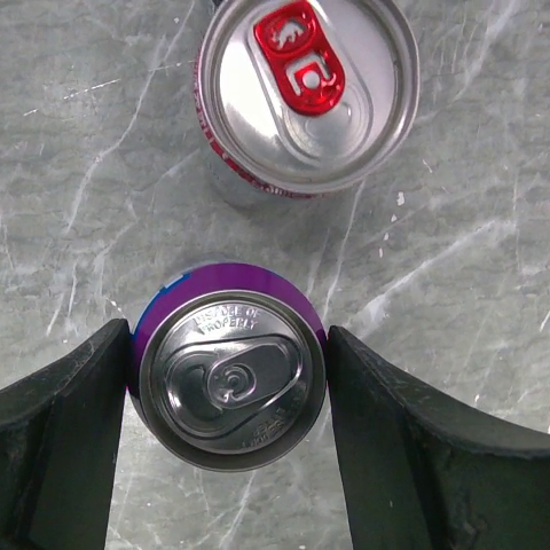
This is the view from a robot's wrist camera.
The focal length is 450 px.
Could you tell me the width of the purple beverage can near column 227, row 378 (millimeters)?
54
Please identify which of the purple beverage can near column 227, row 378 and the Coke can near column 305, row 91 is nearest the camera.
Coke can
